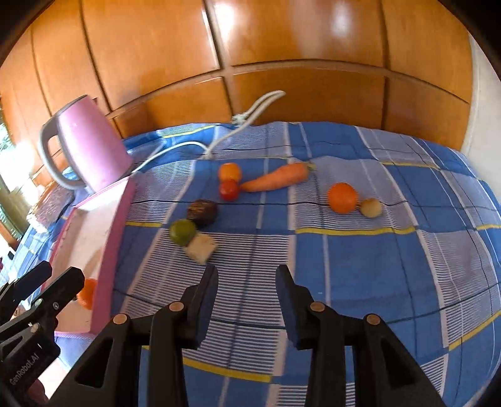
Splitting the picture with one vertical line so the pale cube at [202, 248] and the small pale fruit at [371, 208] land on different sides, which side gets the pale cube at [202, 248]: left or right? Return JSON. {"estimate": "left"}
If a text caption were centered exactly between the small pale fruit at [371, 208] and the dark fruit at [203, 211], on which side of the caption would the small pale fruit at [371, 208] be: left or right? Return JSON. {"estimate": "right"}
